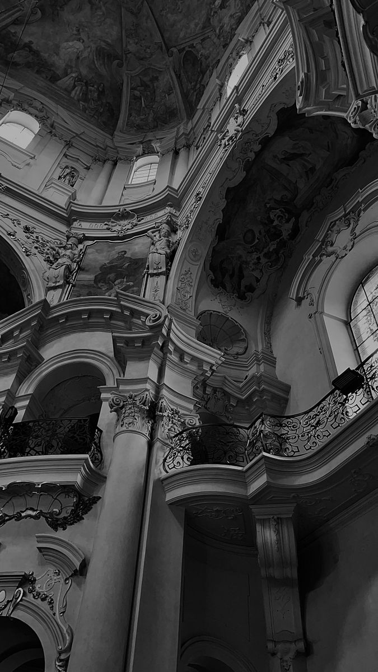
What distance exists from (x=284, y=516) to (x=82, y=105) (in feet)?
50.1

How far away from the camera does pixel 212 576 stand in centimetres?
773

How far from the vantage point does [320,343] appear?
9.37 m

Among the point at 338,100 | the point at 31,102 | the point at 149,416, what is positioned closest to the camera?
the point at 338,100

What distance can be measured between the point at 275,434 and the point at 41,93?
1445 centimetres

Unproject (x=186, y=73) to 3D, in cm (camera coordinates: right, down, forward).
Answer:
(-9, -842, 1680)

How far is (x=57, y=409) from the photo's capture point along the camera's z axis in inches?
412

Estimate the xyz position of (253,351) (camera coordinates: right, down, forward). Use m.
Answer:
(1.36, 0.32, 11.02)

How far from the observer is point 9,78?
16312 mm

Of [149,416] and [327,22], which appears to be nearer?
[327,22]

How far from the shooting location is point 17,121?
1585 cm

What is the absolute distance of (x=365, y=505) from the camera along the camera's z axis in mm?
6754

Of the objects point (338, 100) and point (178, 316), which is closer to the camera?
point (338, 100)

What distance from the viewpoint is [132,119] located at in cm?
1762

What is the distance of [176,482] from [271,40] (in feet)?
30.7

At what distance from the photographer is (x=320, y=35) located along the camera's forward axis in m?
5.75

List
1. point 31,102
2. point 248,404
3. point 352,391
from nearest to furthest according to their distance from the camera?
point 352,391
point 248,404
point 31,102

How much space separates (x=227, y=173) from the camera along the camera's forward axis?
11.3m

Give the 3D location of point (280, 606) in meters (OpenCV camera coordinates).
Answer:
(1.17, 3.46, 6.70)

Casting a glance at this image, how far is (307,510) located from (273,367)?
4.04m

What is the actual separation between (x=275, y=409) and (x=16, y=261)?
6.92 m

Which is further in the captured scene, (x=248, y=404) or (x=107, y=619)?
(x=248, y=404)

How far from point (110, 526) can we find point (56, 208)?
938 centimetres
